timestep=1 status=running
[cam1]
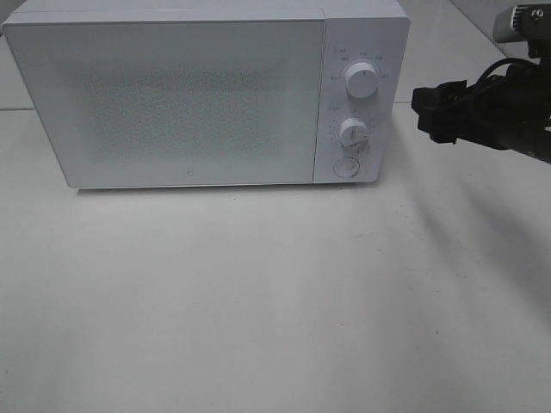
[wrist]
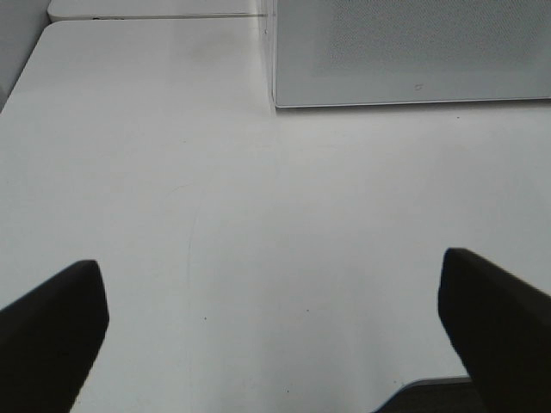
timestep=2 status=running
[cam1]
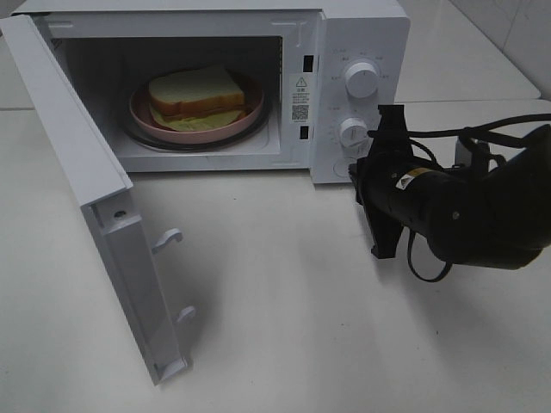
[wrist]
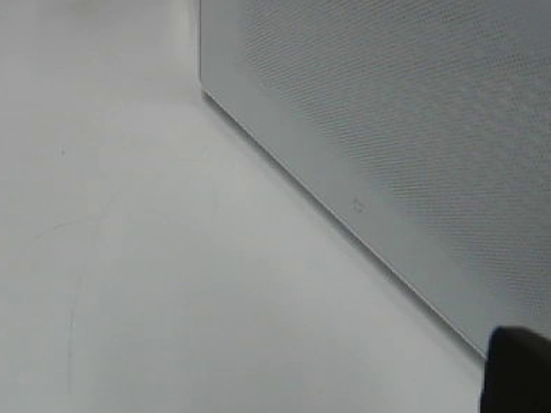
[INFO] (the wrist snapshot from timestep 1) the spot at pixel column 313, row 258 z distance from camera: 16.4 inches.
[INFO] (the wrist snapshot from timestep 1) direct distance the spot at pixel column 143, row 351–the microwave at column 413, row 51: 16.6 inches.
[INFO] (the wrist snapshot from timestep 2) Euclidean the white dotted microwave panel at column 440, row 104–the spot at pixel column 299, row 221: 6.1 inches.
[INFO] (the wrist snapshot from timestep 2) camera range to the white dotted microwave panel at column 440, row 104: 14.0 inches.
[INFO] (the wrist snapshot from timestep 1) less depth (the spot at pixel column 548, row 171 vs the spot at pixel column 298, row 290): The spot at pixel column 298, row 290.
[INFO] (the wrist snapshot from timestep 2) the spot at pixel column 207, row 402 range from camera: 15.3 inches.
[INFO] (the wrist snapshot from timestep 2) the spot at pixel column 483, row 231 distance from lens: 14.5 inches.
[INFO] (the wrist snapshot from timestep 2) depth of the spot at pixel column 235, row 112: 20.6 inches.
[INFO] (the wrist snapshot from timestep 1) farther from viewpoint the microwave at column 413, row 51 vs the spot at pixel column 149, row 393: The microwave at column 413, row 51.
